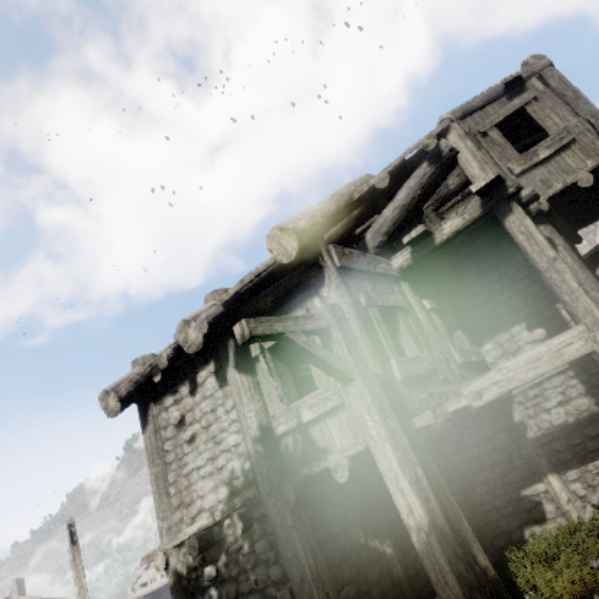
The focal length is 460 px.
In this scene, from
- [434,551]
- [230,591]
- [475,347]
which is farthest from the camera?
[475,347]

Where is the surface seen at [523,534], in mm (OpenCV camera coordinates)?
(4485, 4643, 9484)

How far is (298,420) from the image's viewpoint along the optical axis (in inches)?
281

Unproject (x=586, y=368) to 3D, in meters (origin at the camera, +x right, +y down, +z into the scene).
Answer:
(5.57, 1.30, 8.84)

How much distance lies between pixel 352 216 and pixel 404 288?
3.87 m

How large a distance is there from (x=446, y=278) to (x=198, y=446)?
252 inches

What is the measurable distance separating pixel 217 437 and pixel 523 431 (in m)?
6.06

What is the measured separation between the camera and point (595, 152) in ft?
29.3

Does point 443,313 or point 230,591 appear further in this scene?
point 443,313

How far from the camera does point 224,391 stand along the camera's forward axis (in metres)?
8.16

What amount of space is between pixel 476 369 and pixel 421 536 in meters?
5.32

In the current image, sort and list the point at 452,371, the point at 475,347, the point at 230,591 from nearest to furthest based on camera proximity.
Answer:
the point at 230,591, the point at 452,371, the point at 475,347

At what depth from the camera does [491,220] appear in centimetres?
880

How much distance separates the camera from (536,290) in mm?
9452

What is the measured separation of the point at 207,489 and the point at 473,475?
5656 mm

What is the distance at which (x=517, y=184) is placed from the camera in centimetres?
761

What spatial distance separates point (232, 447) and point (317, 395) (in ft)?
6.42

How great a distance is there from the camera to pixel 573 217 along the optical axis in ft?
38.3

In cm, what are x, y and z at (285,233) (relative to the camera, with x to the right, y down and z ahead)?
(-19, -99, 669)

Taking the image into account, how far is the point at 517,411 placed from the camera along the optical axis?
31.3 ft

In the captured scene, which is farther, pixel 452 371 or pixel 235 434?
pixel 452 371

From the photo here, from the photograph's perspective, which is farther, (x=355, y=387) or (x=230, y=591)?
(x=230, y=591)

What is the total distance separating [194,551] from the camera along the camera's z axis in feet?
25.3
